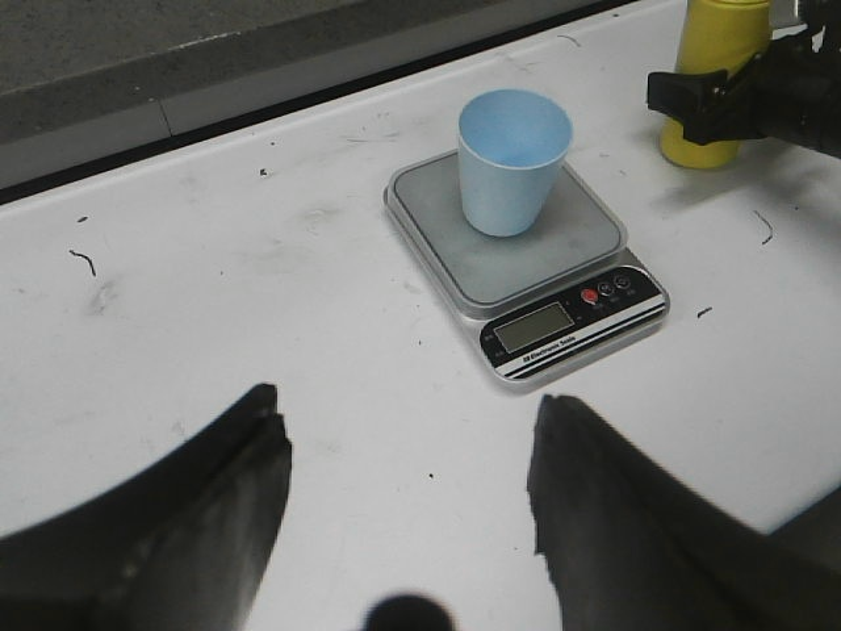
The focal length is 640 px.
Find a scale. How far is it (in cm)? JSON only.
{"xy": [547, 299], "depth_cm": 45.6}
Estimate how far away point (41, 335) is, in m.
0.457
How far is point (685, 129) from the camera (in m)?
0.479
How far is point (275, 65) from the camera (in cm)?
54.9
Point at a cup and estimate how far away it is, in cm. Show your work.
Position in the image: (515, 132)
Edges: (515, 90), (515, 234)
Apparent size = 234 − 90 = 144 px
Physical size ≈ 9.8 cm
Depth = focal length × physical size ÷ apparent size = 640 × 9.8 ÷ 144 = 43.6 cm
